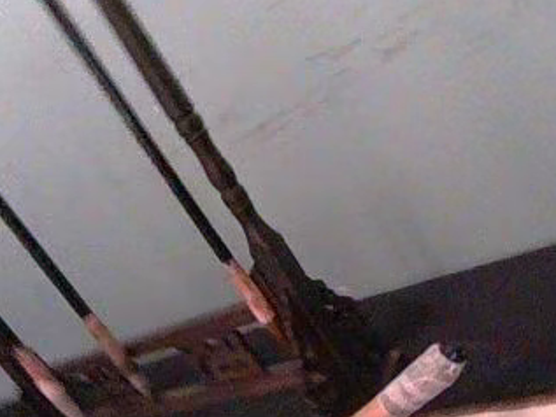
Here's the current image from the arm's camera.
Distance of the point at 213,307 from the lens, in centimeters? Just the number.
64.1
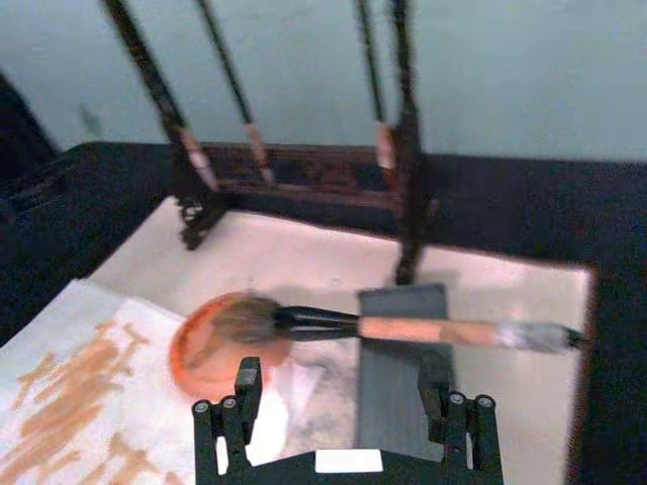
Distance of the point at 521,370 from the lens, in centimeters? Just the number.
26.5
